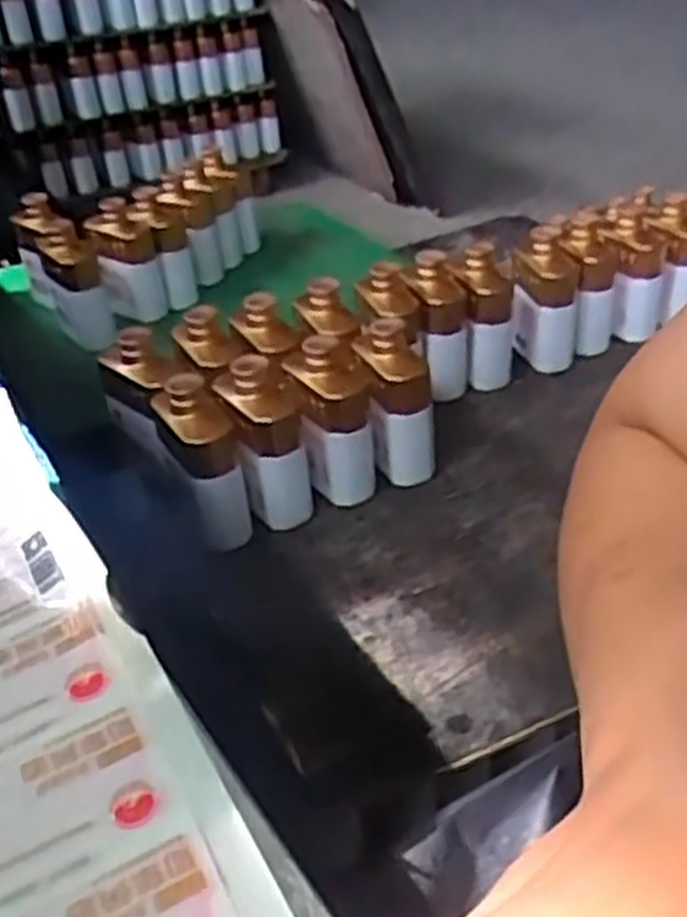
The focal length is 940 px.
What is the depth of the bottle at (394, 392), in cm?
103.3
